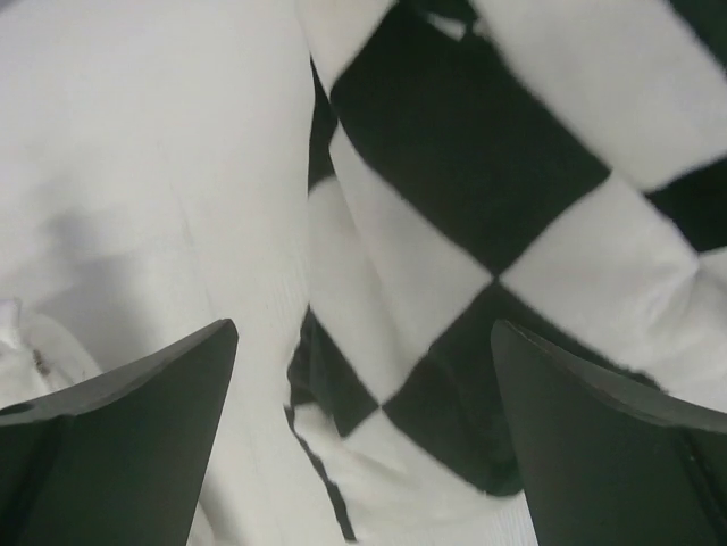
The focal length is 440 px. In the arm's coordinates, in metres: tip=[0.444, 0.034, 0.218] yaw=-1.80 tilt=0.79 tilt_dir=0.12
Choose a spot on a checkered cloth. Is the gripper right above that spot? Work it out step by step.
Checkered cloth: pixel (466, 213)
Where the gripper would land: (433, 277)
Offset right in the picture ~ 0.020 m
Offset up in the picture ~ 0.039 m
Picture right, in the arm's axes = (cos(yaw), sin(yaw)) = (cos(-1.80), sin(-1.80)) = (-0.227, -0.974)
Picture up, in the arm's axes = (-sin(yaw), cos(yaw)) = (0.974, -0.227)
Move = offset right * picture right + offset up * picture up = 0.020 * (-0.227, -0.974) + 0.039 * (0.974, -0.227) = (0.033, -0.028) m
New position = tip + move = (0.444, 0.034) + (0.033, -0.028) = (0.477, 0.006) m
Distance to move = sqrt(0.033**2 + (-0.028)**2) = 0.043 m
Lined up (within 0.02 m)? 0.043 >= 0.02, so no
